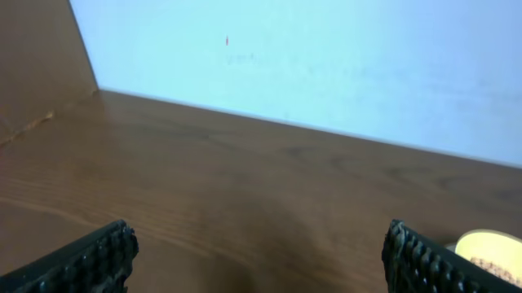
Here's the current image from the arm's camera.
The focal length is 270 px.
**What three-part shift, in the hand's frame, reaches the pale-yellow bowl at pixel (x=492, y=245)?
A. 10 inches to the right, then 6 inches up, then 6 inches forward B. 10 inches to the left, then 6 inches up, then 6 inches forward C. 10 inches to the right, then 6 inches down, then 6 inches forward D. 10 inches to the left, then 6 inches down, then 6 inches forward**
C. 10 inches to the right, then 6 inches down, then 6 inches forward

